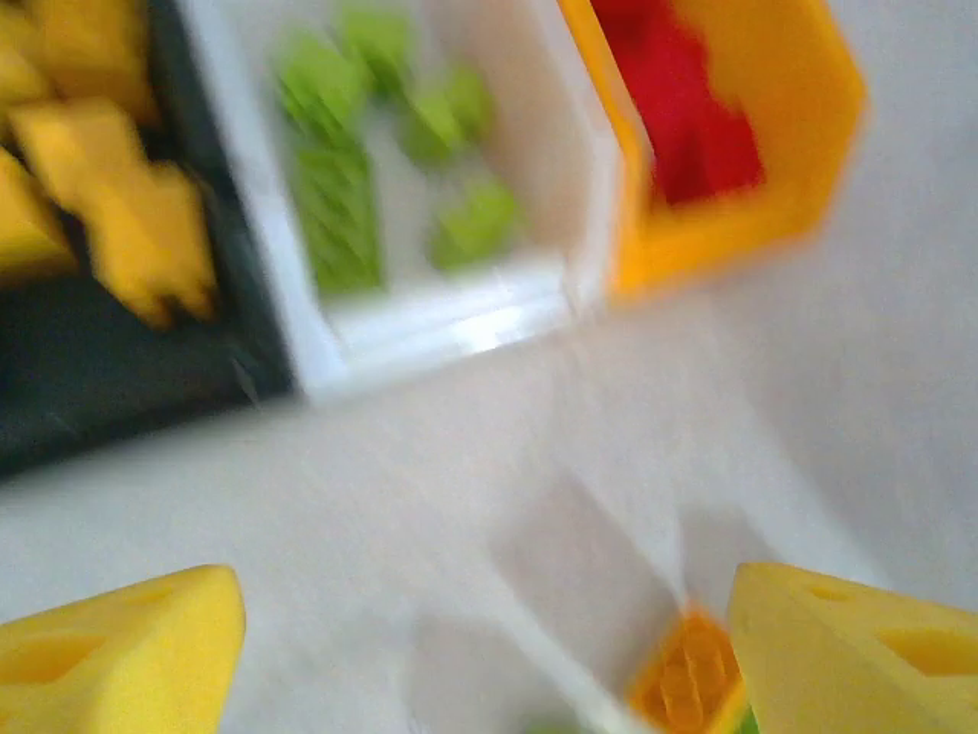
To drag the yellow-orange lego at (688, 691) away from the small lime green lego at (474, 233), should I pull it leftward in the picture? No
Which way, right or left in the camera's view, would the small lime green lego at (474, 233) move if kicked on the side turned toward the yellow-orange lego at (688, 691)? Left
If you cut the photo in half but wanted to keep the part of the orange bin at (783, 64), which half would you keep, left or right? Right
A graduated filter darkens the photo progressively toward its top edge. Which of the small lime green lego at (474, 233) or the yellow-orange lego at (688, 691) gets darkened more? The small lime green lego
